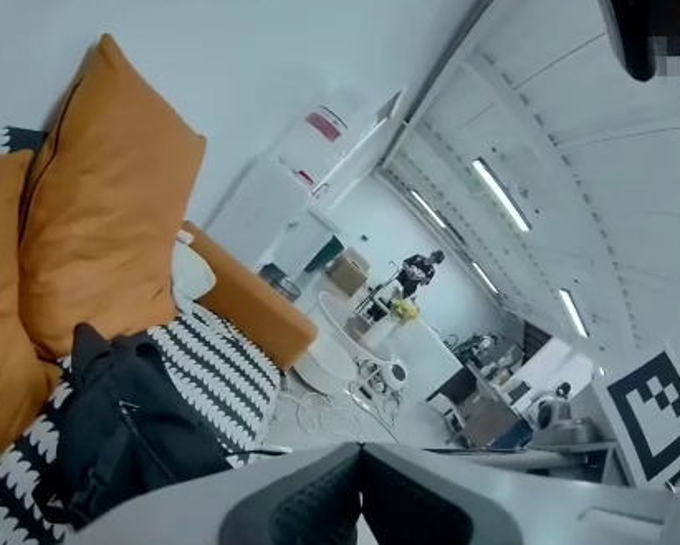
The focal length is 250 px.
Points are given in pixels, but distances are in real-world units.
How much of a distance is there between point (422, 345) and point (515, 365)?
307.5cm

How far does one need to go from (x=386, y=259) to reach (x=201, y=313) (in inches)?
219.20

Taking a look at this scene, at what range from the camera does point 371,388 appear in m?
2.09

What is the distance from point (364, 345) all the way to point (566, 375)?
217.85 inches

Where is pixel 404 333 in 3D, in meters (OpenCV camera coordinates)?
(1.292, 1.206, 4.757)

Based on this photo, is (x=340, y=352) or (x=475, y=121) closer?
(x=340, y=352)

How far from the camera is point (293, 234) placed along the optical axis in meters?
2.22

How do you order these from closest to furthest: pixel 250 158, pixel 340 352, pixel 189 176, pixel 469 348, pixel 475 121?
pixel 189 176 → pixel 250 158 → pixel 340 352 → pixel 475 121 → pixel 469 348

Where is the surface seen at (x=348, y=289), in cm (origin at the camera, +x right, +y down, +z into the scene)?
(15.4, 30.9, 472.5)

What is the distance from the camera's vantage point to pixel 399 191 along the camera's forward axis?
5840 mm

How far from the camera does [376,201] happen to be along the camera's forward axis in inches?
231.32

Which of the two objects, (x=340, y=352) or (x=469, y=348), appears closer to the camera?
(x=340, y=352)

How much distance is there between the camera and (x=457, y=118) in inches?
117.17

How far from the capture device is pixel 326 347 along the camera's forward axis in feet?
5.14

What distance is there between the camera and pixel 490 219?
13.217 ft

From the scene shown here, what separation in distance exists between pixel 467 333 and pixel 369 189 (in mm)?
4219

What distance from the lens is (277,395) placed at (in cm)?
68.4

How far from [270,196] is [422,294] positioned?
509.3cm

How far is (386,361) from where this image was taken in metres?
1.35

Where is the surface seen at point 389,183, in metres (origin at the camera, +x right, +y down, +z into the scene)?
(1.144, -2.145, 5.845)

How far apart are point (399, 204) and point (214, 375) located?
5882 mm

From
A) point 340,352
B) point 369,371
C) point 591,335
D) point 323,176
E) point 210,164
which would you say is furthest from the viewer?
point 591,335
